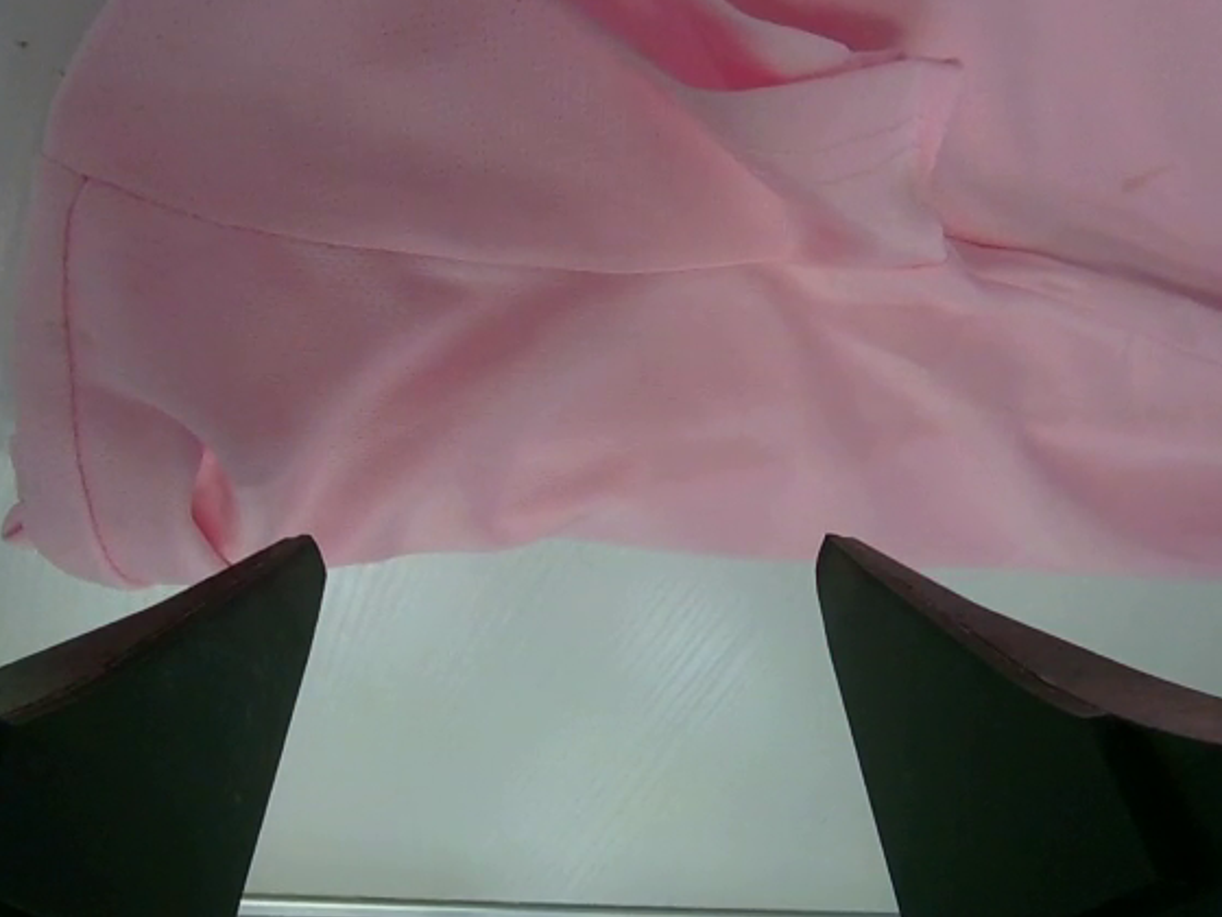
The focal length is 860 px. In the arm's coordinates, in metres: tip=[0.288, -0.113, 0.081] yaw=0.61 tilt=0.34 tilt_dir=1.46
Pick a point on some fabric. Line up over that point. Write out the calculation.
Fabric: pixel (749, 234)
Where the gripper would land: (511, 378)
Gap right in the image ≈ 0.056 m
Gap up in the image ≈ 0.028 m
Image right, in the arm's axes = (cos(yaw), sin(yaw)) = (cos(0.61), sin(0.61)) = (0.820, 0.573)
Image up, in the arm's axes = (-sin(yaw), cos(yaw)) = (-0.573, 0.820)
Move = gap right × image right + gap up × image up = 0.056 × (0.820, 0.573) + 0.028 × (-0.573, 0.820) = (0.030, 0.055) m
Target = tip + move = (0.288, -0.113) + (0.030, 0.055) = (0.318, -0.058) m
Distance to move = √(0.030² + 0.055²) = 0.063 m
Lined up to begin with (within 0.02 m)? 0.063 ≥ 0.02, so no
